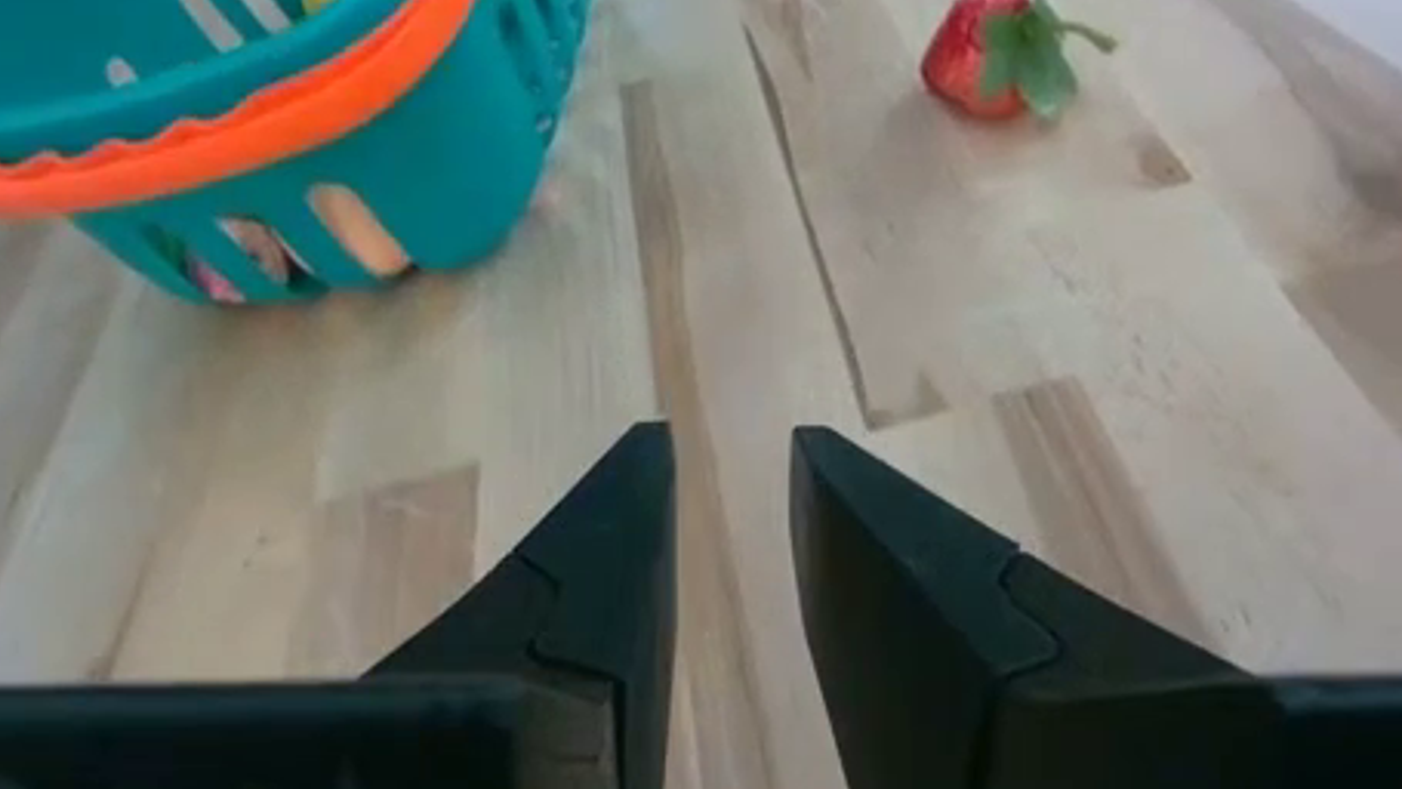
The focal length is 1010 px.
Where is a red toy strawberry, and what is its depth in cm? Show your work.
Location: (996, 72)
Opposite edges: (949, 10), (1067, 99)
Apparent size = √((1067 − 949)² + (99 − 10)²) = 148 px
Physical size ≈ 3.8 cm
Depth = focal length × physical size / apparent size = 1010 × 3.8 / 148 = 25.9 cm
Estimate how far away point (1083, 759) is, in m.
0.052
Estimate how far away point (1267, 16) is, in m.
0.263
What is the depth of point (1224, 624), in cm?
16.6
